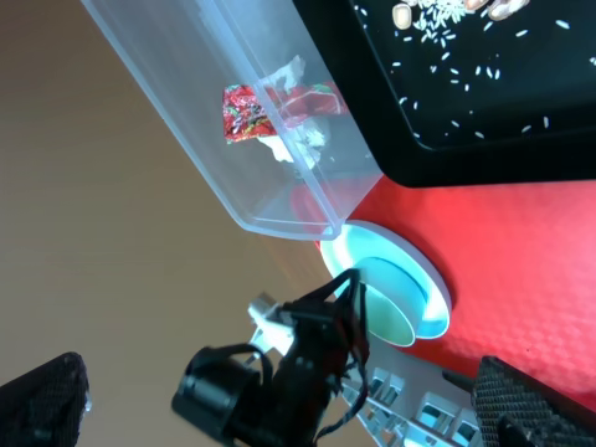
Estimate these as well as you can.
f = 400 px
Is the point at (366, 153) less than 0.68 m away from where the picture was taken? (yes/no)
yes

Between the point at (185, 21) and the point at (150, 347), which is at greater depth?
The point at (150, 347), I'd say.

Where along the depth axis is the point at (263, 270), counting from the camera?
About 0.755 m.

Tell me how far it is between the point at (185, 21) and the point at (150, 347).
0.484 m

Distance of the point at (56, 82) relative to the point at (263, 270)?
Close to 0.449 m.

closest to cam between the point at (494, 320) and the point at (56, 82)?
It looks like the point at (494, 320) is nearer.

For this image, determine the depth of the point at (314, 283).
Roughly 0.698 m.

